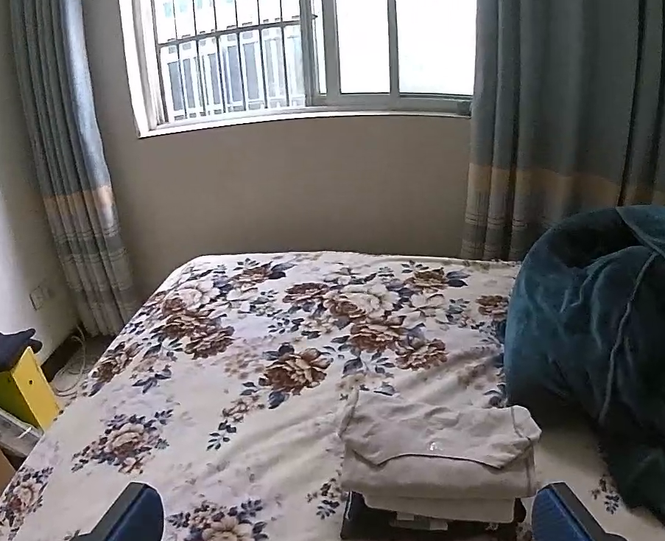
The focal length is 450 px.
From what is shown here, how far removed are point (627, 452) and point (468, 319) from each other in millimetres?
611

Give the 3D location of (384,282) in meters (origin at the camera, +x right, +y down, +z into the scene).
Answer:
(0.168, 0.039, 1.482)

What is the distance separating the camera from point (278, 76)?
6.202ft

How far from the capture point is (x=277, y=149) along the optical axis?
180.3 cm

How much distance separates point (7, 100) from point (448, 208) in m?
2.008

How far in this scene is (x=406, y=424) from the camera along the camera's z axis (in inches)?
28.52

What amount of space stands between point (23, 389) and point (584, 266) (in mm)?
1735

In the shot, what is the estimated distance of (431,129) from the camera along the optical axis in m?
1.637

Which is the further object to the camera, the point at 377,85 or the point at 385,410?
the point at 377,85

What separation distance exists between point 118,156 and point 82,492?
5.270 ft

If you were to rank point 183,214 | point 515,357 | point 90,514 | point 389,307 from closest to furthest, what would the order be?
1. point 90,514
2. point 515,357
3. point 389,307
4. point 183,214

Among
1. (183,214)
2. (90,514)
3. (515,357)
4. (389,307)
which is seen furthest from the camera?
(183,214)

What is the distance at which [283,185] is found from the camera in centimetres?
185.7

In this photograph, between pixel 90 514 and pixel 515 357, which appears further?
pixel 515 357

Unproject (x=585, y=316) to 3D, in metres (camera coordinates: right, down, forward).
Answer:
(0.568, 0.084, 0.907)

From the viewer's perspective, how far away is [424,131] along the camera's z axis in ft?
5.400

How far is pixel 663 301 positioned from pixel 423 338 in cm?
63.9

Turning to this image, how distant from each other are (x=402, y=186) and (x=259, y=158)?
1.930 feet

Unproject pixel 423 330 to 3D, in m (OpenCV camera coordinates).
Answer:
(0.253, 0.163, 1.236)

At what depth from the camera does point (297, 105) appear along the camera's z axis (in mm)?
1917

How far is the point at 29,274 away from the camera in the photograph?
1819mm

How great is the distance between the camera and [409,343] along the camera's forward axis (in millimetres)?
1191

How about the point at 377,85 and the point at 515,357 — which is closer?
the point at 515,357
